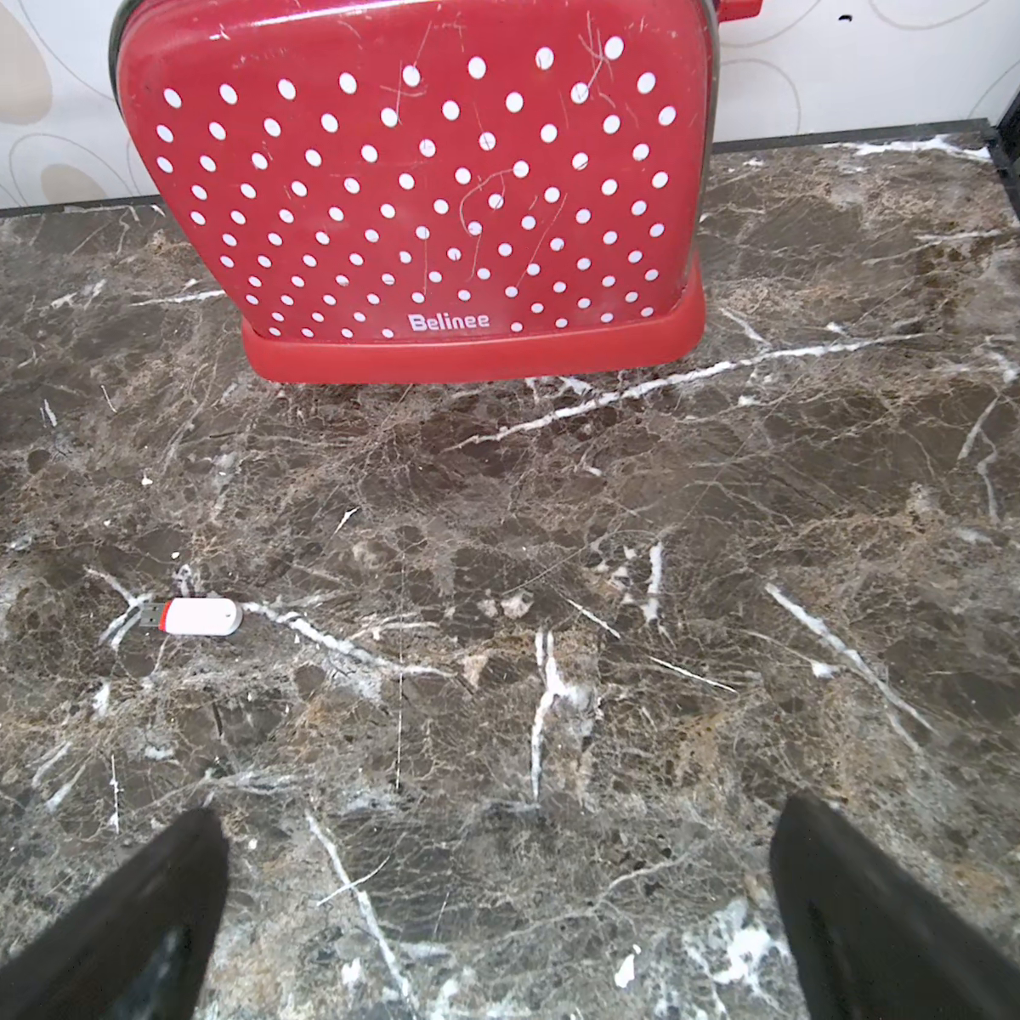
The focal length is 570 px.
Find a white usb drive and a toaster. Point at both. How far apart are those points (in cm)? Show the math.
White usb drive: at (197, 616), depth ≈ 30.6 cm
Toaster: at (423, 195), depth ≈ 24.3 cm
Difference across the image ≈ 22.1 cm
Depth difference = 30.6 - 24.3 = 6.3 cm
Straight-line distance = √(difference across the image² + depth difference²) = √(22.1² + 6.3²) = 23.0 cm
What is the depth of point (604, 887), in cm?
23.9
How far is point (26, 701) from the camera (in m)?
0.306
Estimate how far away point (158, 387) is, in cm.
38.5
